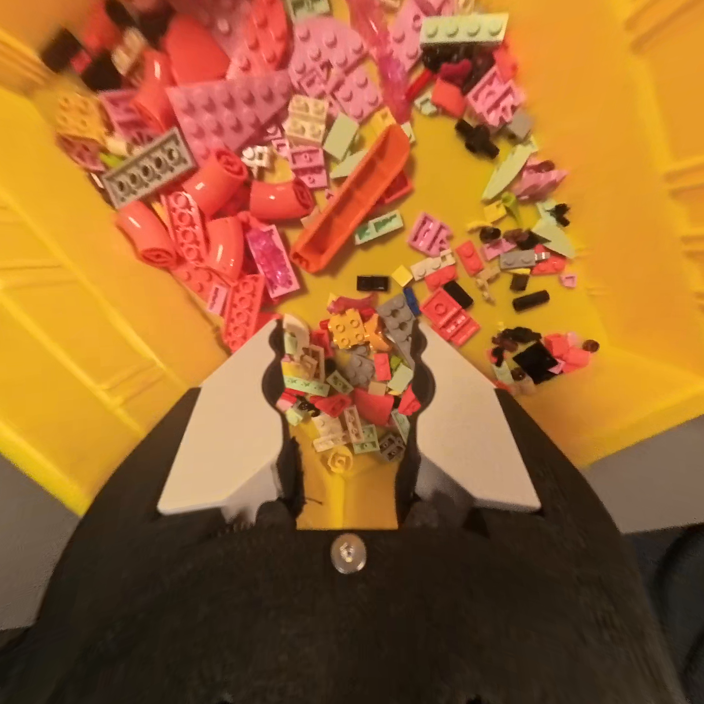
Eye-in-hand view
Which is nearer in depth, pixel <565, 310> or pixel <677, 321>?
(a) pixel <565, 310>
(b) pixel <677, 321>
(b)
Which is nearer in depth, pixel <514, 420> or pixel <645, 243>?
(a) pixel <514, 420>
(b) pixel <645, 243>
(a)
Estimate how far from the lens pixel <271, 270> is.
(a) 0.089 metres
(b) 0.147 metres
(c) 0.054 metres
(d) 0.033 metres
(b)
Could you estimate how far pixel <544, 175> is from the camera?
(a) 0.234 metres
(b) 0.128 metres
(c) 0.428 metres
(b)
